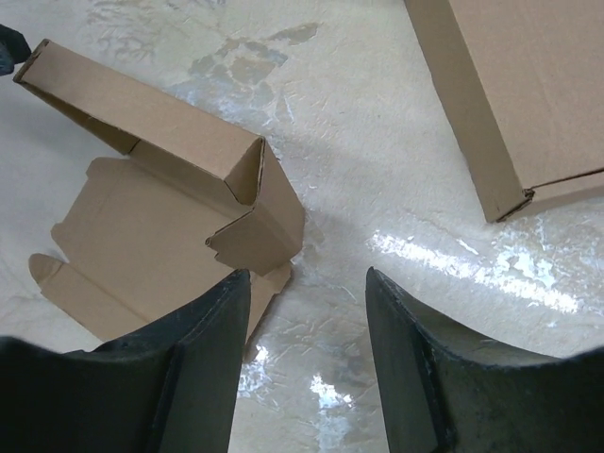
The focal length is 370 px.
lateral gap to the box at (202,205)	Left: 6.6 centimeters
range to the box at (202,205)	23.5 centimeters
